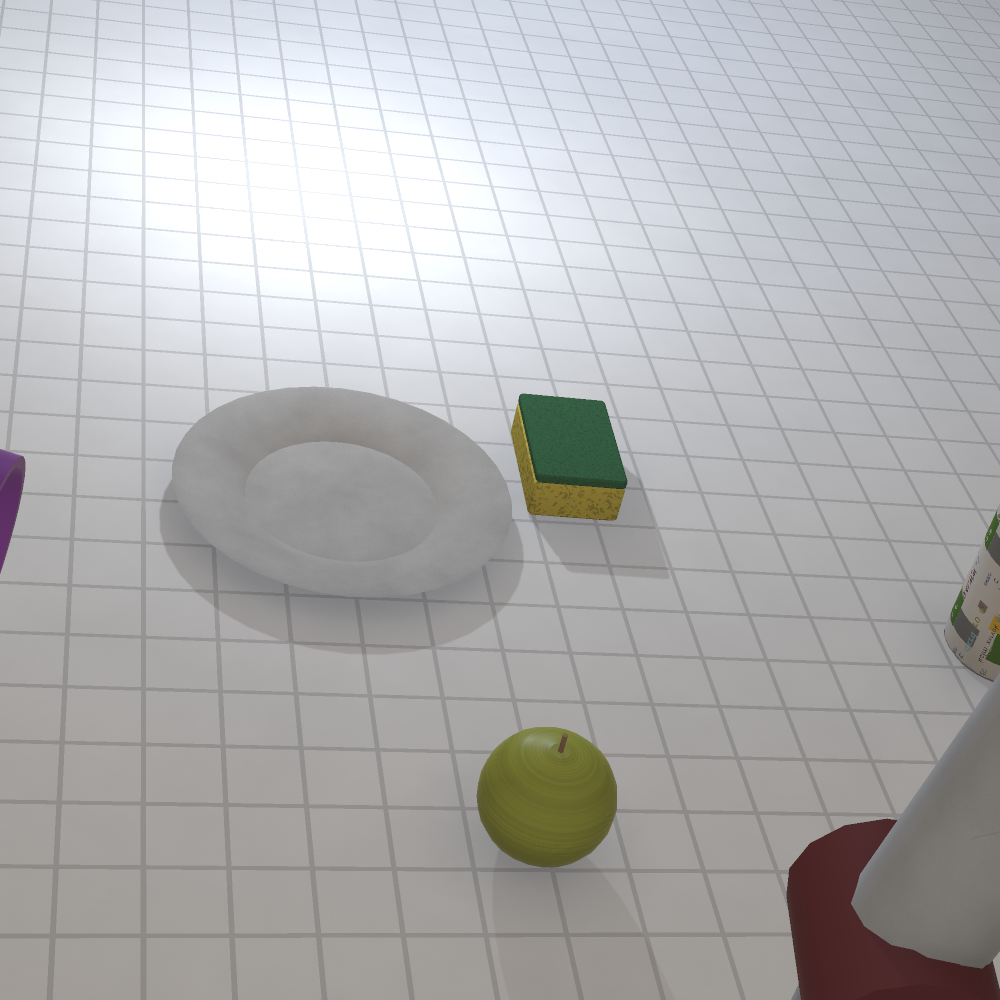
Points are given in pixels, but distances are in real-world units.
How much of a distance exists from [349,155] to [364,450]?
395mm

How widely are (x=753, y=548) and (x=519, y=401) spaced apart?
0.560 feet

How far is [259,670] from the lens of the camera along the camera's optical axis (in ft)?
3.026

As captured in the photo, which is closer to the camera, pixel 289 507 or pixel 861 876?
pixel 861 876

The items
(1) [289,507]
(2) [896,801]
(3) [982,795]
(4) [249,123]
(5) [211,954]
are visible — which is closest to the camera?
(3) [982,795]

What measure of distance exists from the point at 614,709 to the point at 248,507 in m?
0.241

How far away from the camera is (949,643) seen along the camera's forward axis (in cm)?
104.2

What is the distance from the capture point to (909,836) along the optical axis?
0.578 meters

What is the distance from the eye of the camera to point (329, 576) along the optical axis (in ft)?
3.194

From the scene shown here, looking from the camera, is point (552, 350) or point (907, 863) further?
point (552, 350)

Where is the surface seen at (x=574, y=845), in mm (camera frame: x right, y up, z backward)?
(34, -159, -823)

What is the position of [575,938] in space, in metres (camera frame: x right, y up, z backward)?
(0.035, -0.201, -0.823)

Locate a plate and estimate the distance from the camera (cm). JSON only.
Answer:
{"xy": [341, 492], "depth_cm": 104.8}

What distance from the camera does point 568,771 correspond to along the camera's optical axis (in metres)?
0.822

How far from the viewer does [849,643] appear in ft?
3.391

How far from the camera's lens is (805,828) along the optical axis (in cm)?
90.8

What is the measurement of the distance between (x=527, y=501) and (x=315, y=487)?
0.127 m

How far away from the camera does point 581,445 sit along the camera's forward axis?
108.6 centimetres
